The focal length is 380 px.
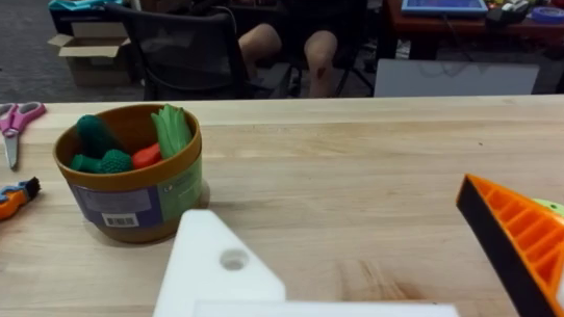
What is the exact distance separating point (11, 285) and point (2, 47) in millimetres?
3698

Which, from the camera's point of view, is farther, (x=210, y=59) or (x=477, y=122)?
(x=210, y=59)

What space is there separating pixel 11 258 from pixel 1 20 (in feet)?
15.13

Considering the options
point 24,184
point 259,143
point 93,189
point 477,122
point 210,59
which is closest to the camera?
point 93,189

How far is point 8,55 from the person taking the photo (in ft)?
9.98

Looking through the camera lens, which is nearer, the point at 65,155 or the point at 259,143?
the point at 65,155

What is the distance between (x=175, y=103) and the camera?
0.66m

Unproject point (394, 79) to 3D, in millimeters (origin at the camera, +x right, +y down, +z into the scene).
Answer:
(480, -335, 1620)

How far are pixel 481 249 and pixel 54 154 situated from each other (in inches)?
16.83

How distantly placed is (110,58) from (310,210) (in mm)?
2466

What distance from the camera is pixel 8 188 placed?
43.5 centimetres

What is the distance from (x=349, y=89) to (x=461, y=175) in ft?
6.38

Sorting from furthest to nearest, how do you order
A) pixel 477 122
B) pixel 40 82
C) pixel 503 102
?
pixel 40 82 > pixel 503 102 > pixel 477 122

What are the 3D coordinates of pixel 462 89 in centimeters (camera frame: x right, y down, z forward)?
(74.6, -28.3, 157.5)

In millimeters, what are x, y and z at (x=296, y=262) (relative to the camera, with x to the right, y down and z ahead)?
(14, 103, 372)

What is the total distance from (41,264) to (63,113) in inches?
13.54

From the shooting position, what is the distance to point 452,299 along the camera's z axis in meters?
0.34

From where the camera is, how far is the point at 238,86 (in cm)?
127.3

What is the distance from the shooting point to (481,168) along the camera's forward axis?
1.628ft

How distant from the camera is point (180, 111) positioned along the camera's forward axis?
42.0 cm

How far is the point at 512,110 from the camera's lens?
62.6cm

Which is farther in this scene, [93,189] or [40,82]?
[40,82]

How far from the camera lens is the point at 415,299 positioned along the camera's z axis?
1.101ft
